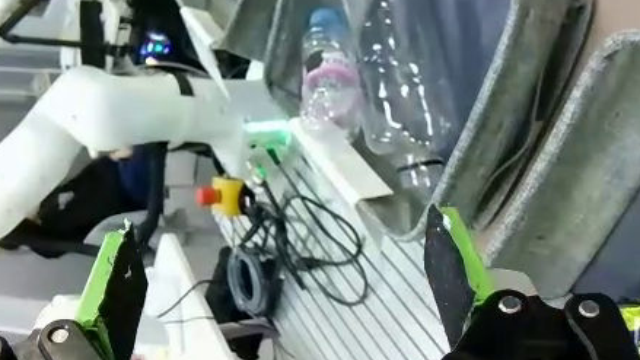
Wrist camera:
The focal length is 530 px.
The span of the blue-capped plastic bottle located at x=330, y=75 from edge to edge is 4.9 cm.
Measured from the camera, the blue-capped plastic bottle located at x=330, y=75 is 48.2 cm away.
